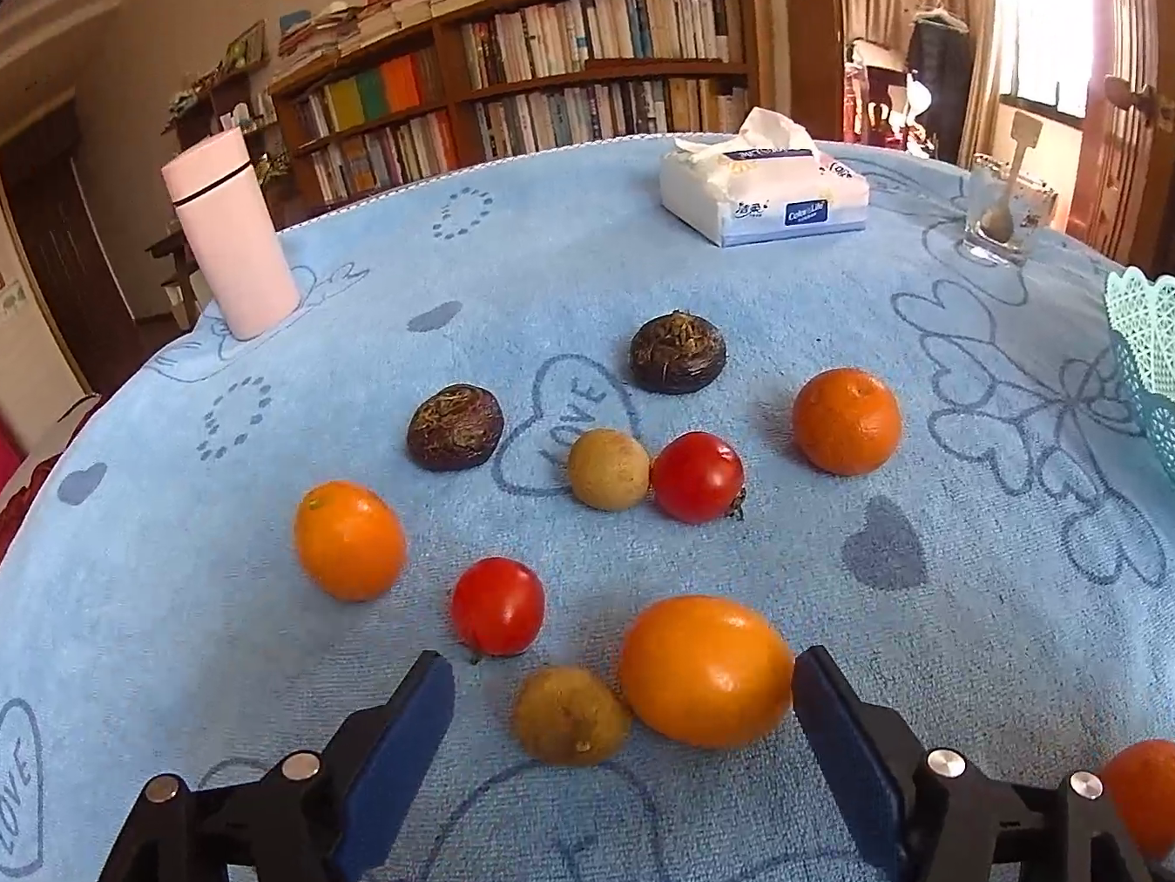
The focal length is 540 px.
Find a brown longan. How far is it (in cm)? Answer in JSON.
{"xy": [570, 716], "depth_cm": 11.9}
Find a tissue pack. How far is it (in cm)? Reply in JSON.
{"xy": [764, 192], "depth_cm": 28.0}
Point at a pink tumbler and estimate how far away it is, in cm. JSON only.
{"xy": [232, 235], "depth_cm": 25.9}
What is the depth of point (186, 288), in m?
1.943
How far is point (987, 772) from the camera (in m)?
0.111
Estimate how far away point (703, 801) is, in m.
0.120
